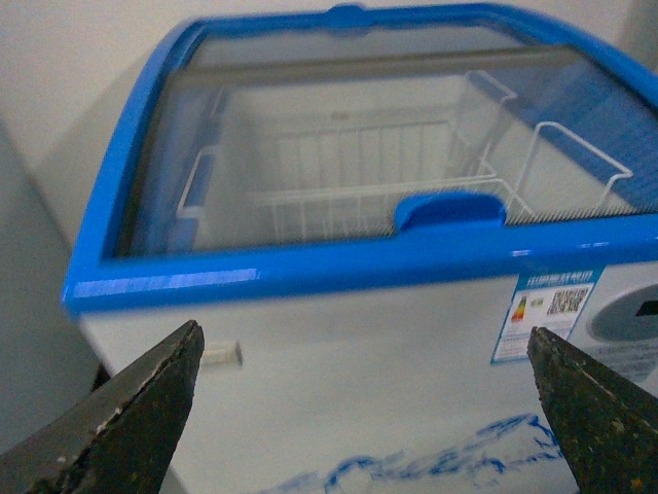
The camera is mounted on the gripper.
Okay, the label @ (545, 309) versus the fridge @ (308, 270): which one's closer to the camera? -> the fridge
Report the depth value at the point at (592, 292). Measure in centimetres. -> 31.0 cm
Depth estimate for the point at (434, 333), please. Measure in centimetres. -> 32.0 cm
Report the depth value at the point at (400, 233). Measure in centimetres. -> 28.6 cm
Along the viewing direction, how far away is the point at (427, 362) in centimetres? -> 34.0 cm
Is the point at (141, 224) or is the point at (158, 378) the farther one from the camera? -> the point at (141, 224)
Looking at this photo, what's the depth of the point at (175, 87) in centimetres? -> 44.9 cm
